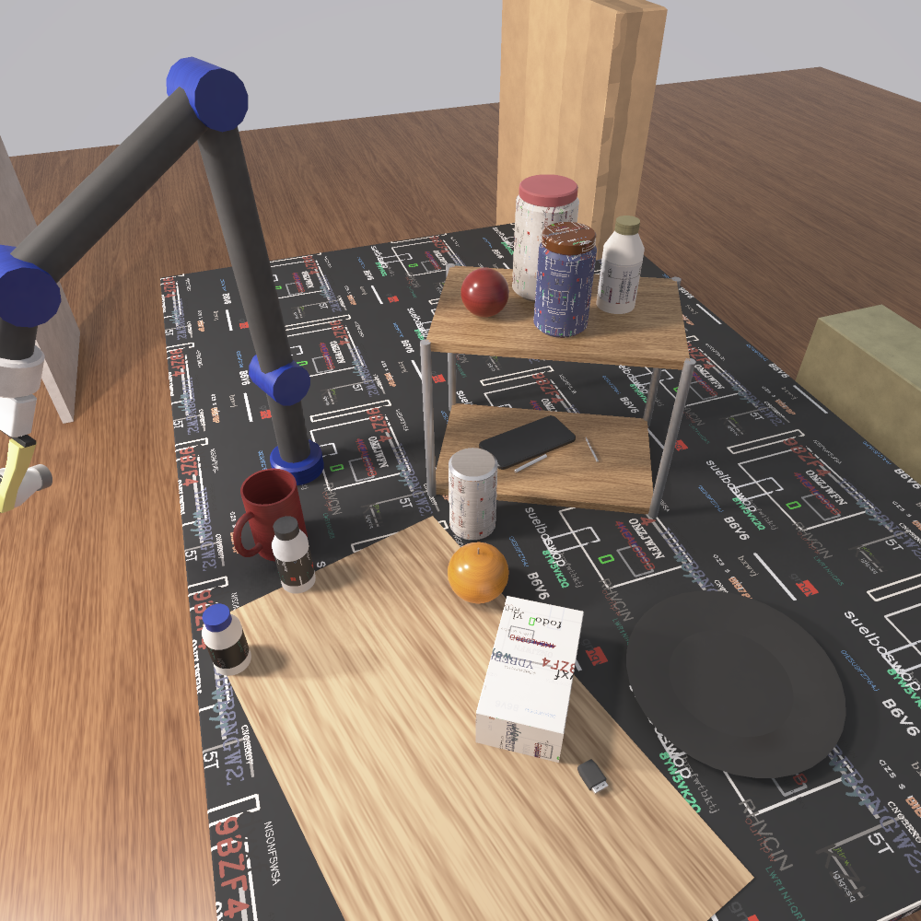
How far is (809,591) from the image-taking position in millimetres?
958

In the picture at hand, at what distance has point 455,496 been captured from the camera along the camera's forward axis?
98.1cm

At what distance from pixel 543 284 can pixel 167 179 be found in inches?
142.75

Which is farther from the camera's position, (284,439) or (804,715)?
(284,439)

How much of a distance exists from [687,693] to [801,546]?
0.314 m

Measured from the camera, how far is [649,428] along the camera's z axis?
1214mm

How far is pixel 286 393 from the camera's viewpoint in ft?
3.300

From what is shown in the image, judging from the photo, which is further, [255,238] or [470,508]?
[470,508]

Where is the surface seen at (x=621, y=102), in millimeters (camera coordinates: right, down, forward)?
(321, -715, 1455)

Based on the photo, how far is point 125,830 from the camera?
137.4 centimetres

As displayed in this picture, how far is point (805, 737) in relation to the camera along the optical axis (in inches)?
31.28

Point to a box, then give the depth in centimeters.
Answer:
[530,679], 79.0 centimeters

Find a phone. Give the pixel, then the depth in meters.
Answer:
(528,441), 1.157 meters

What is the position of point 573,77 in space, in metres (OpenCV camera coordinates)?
(0.239, -0.810, 1.542)

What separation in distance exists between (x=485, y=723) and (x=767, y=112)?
5005 millimetres

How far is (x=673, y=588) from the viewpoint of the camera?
37.93 inches

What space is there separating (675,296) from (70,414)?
198.7 centimetres

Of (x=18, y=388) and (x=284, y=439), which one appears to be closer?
(x=18, y=388)

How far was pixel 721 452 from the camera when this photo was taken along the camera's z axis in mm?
1167
